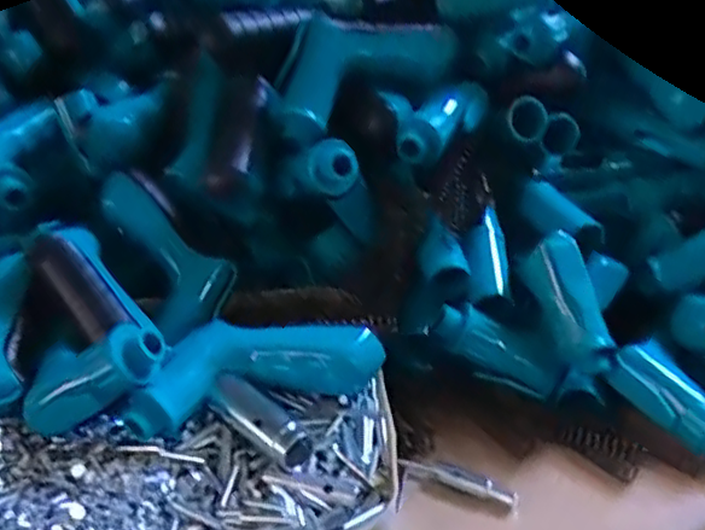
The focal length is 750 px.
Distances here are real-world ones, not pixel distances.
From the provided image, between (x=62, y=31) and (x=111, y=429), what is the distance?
1.236 feet

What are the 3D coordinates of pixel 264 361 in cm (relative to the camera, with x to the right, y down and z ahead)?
(-4.8, 5.3, 41.1)

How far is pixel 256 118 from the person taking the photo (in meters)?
0.500

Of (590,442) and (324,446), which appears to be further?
(590,442)

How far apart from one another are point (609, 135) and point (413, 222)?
0.198m

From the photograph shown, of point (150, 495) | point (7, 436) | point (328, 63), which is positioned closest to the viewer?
point (150, 495)

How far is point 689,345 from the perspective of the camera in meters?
0.473

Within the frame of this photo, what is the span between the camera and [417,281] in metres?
0.493

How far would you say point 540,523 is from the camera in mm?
405

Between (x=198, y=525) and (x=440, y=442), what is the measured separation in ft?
0.531

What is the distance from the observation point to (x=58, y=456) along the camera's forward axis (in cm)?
41.2

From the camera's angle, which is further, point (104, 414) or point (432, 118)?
point (432, 118)

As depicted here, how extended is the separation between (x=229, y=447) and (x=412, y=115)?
9.72 inches

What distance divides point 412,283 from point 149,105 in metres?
0.226

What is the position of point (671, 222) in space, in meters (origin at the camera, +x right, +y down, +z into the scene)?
(0.216, -0.029, 0.507)

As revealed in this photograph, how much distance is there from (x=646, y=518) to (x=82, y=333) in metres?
0.341

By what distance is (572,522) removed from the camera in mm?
402

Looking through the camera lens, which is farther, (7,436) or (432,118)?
(432,118)

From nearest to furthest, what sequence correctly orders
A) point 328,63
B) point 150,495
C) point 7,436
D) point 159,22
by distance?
point 150,495
point 7,436
point 328,63
point 159,22

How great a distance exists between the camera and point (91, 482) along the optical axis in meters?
0.388

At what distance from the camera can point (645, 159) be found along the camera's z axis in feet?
1.918

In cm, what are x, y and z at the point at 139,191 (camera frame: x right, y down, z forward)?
(-14.4, -5.0, 50.4)

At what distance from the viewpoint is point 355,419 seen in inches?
16.38
